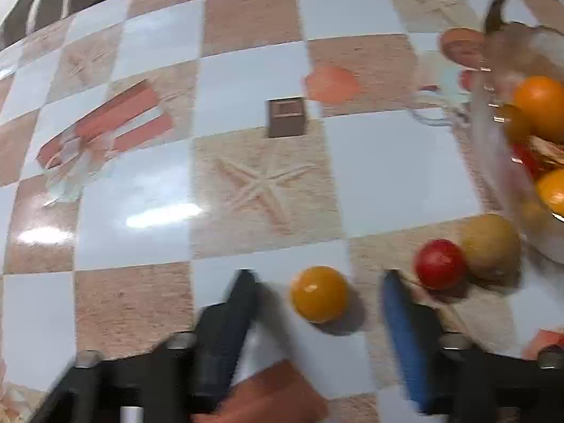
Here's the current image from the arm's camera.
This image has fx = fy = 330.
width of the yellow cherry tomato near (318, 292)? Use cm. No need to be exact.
2cm
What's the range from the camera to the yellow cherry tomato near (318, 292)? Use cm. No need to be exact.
11cm
